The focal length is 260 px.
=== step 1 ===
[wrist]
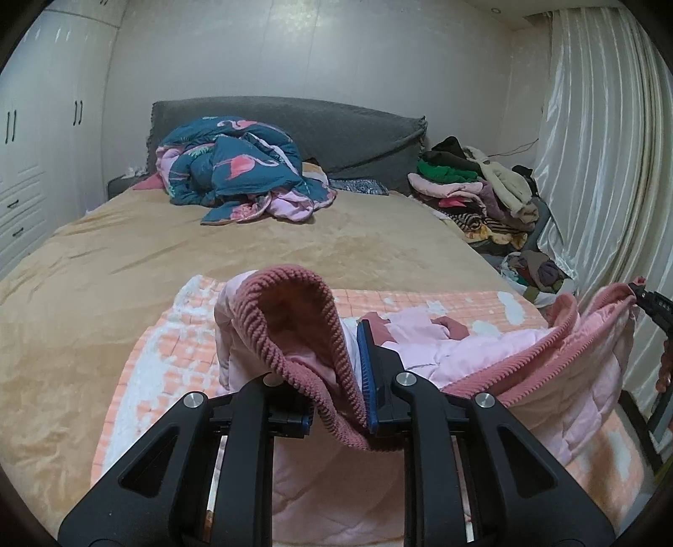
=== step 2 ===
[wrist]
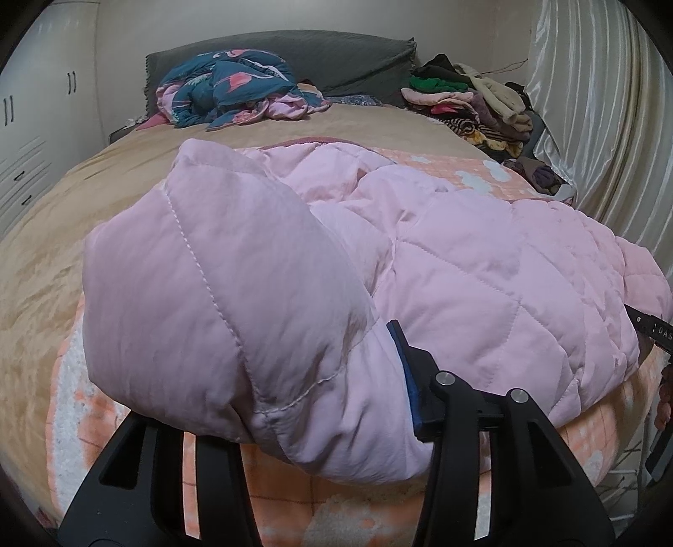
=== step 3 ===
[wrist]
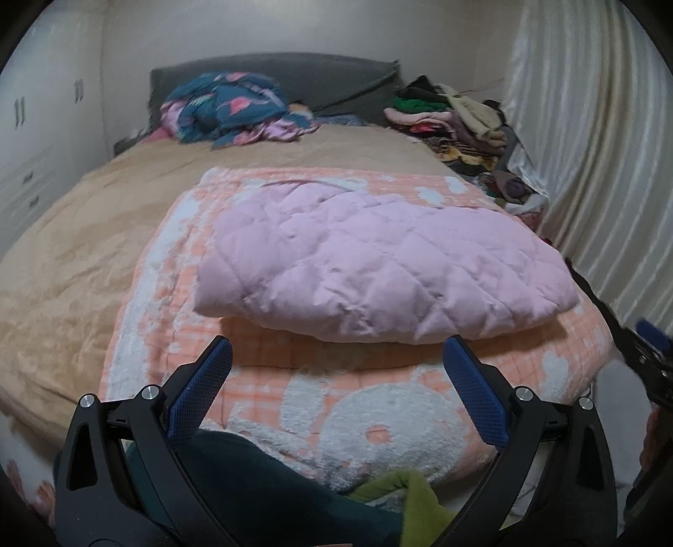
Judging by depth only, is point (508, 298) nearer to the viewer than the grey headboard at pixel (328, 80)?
Yep.

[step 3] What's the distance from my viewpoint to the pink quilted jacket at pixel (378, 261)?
Measured from the camera, the pink quilted jacket at pixel (378, 261) is 27.6 cm away.

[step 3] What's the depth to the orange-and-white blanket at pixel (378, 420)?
The camera sees the orange-and-white blanket at pixel (378, 420) at a depth of 24.6 cm.

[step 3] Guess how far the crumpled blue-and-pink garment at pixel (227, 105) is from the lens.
Seen from the camera, the crumpled blue-and-pink garment at pixel (227, 105) lies at a depth of 103.8 cm.

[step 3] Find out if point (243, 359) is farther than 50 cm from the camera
Nope.

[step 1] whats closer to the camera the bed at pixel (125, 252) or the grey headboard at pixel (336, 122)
Looking at the bed at pixel (125, 252) and the grey headboard at pixel (336, 122), the camera sits closer to the bed.

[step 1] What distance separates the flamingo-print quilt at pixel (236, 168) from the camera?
The camera depth at the flamingo-print quilt at pixel (236, 168) is 92.3 cm.

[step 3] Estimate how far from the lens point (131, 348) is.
The camera is separated from point (131, 348) by 23.9 cm.

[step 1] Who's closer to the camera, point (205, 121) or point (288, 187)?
Of point (288, 187) and point (205, 121), the one nearer the lens is point (288, 187).

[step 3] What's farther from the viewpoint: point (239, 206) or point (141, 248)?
Of point (239, 206) and point (141, 248), the one sitting further away is point (141, 248).

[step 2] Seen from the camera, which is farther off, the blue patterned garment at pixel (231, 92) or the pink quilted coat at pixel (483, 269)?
Of the blue patterned garment at pixel (231, 92) and the pink quilted coat at pixel (483, 269), the camera is farther from the blue patterned garment.

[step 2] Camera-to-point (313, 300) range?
Seen from the camera, point (313, 300) lies at a depth of 7.4 cm.

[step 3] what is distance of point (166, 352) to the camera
The estimated depth of point (166, 352) from the camera is 25.7 cm.

